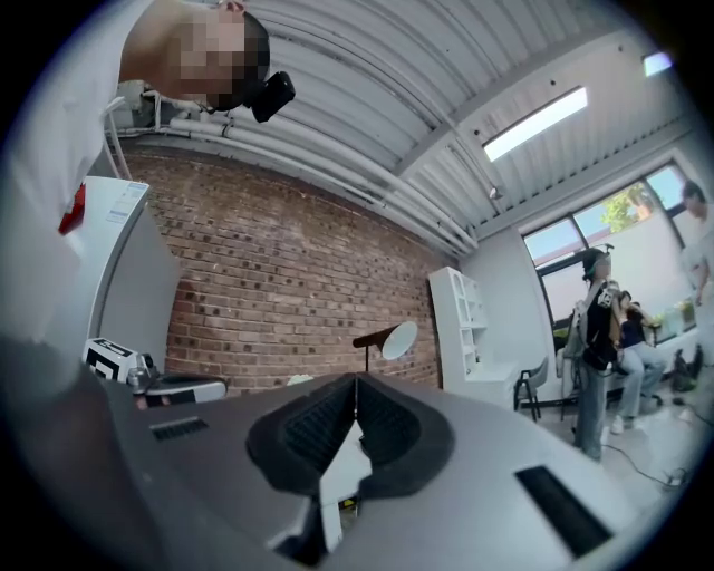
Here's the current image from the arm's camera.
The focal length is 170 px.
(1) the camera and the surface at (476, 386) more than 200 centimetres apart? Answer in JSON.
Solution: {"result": false}
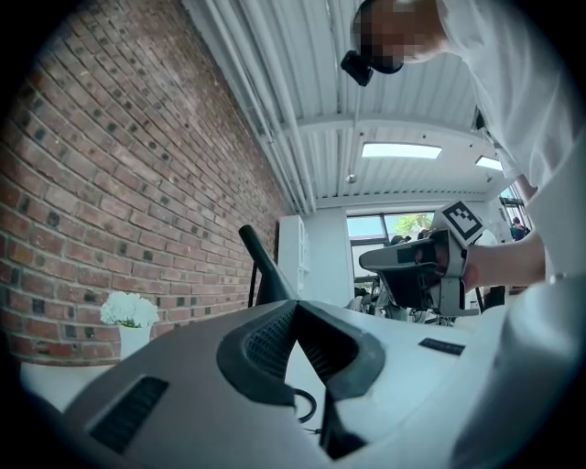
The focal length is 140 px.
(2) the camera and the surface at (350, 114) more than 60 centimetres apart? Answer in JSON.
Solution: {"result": true}
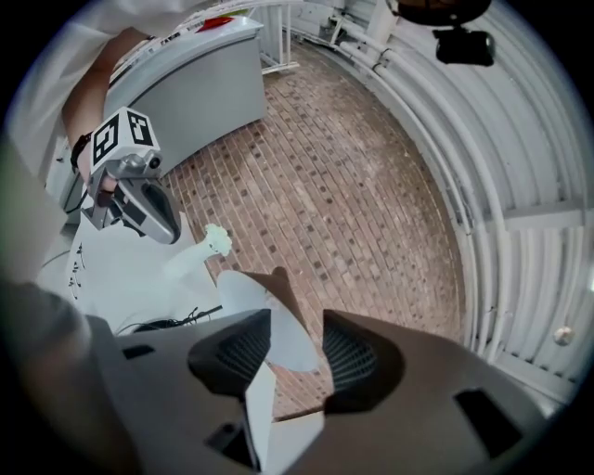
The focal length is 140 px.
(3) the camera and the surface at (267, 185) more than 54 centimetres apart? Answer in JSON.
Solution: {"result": true}
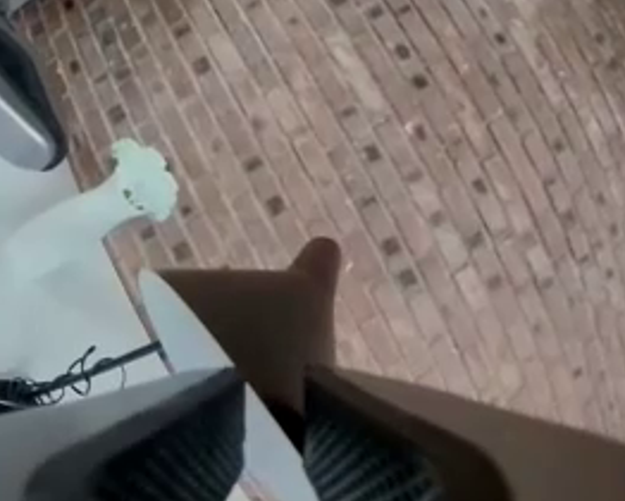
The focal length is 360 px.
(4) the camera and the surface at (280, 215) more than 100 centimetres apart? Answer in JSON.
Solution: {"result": false}
